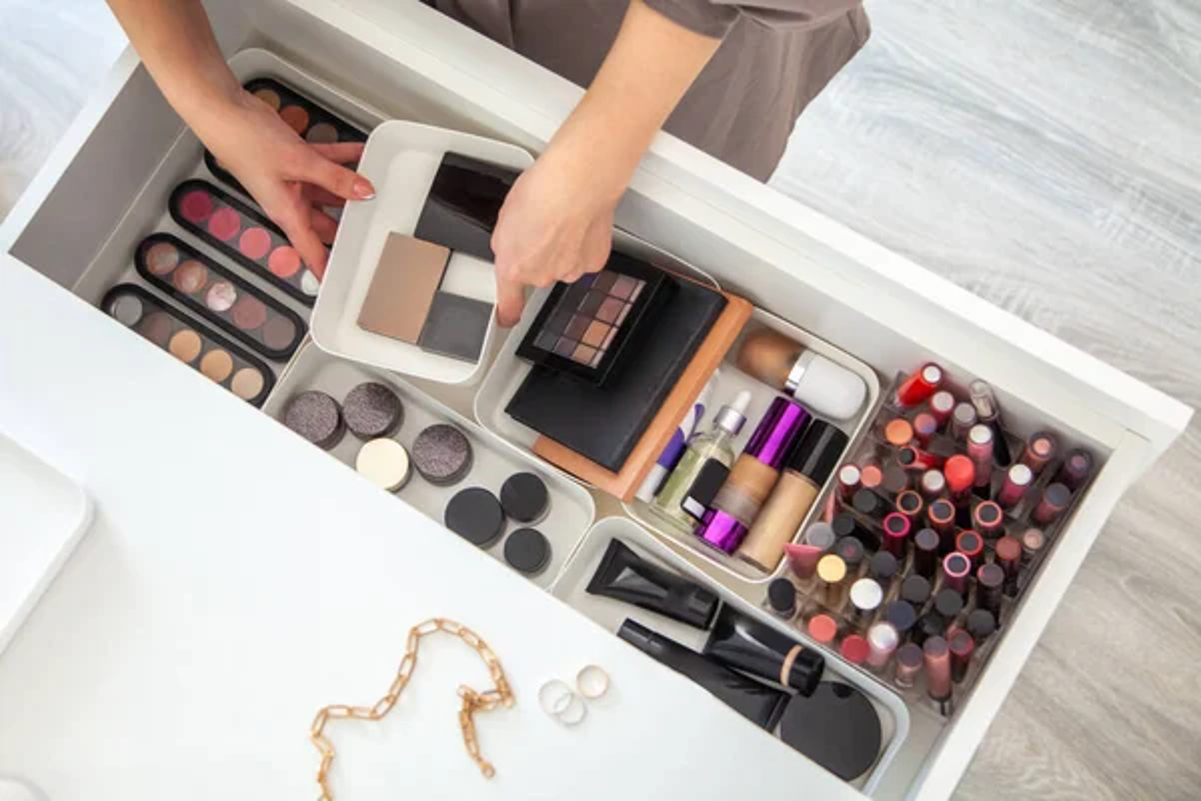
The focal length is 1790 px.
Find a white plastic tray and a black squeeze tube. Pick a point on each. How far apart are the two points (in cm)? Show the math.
White plastic tray: at (695, 637), depth: about 126.9 cm
Black squeeze tube: at (711, 675), depth: about 124.8 cm
Difference in the image plane: about 2.6 cm
Depth difference = 126.9 - 124.8 = 2.1 cm
Distance = sqrt(difference in the image plane^2 + depth difference^2) = sqrt(2.6^2 + 2.1^2) = 3.3 cm
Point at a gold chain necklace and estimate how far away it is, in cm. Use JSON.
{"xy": [399, 685], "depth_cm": 111.3}
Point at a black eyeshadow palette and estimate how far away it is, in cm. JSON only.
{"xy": [191, 343], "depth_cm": 132.1}
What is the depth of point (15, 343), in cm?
118.0
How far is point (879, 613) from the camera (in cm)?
119.6
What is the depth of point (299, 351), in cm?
127.4
